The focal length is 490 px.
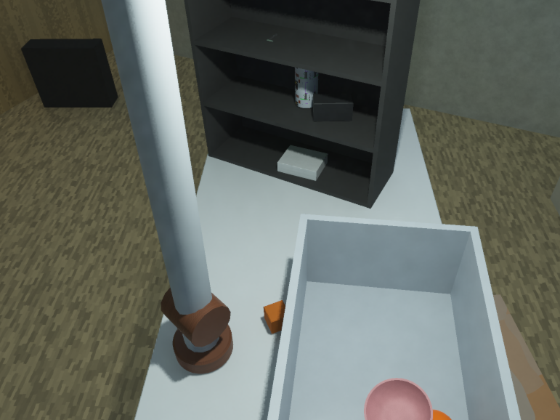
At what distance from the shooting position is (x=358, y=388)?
79.3cm

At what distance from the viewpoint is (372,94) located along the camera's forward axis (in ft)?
3.65

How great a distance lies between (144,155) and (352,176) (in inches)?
28.19

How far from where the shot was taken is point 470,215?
7.979ft

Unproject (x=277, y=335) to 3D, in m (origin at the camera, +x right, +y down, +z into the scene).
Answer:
(-0.005, 0.225, 0.878)

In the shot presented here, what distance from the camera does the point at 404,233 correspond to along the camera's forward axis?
0.84 metres

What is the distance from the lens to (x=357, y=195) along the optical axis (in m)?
1.14

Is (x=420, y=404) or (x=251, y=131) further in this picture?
(x=251, y=131)

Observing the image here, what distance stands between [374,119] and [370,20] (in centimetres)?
21.0

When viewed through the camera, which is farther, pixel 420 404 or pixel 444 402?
pixel 444 402

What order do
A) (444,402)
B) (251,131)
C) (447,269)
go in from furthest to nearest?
(251,131) → (447,269) → (444,402)

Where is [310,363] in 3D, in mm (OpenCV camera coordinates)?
(52, 260, 829)

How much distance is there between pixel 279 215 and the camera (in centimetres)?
111.3

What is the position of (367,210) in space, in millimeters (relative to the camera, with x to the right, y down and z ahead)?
(199, 1, 1116)

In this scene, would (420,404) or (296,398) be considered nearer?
(420,404)

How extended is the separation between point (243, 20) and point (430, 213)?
626 mm

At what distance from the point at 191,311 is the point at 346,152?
66.4cm

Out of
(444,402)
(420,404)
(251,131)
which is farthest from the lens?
(251,131)

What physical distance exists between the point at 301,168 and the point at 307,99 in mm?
165

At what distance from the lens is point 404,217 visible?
109.4 cm

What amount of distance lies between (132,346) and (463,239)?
4.942 ft

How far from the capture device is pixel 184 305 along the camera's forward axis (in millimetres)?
735

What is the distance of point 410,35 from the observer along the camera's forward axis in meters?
0.95
